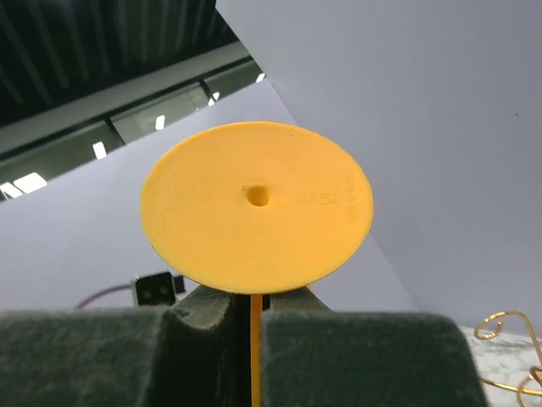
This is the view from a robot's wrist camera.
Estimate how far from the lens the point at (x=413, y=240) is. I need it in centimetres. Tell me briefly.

91.5 cm, roughly.

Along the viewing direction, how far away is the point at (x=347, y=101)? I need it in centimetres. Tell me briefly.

Roughly 83.6 cm from the viewpoint.

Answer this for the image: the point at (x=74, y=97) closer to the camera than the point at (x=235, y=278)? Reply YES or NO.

NO

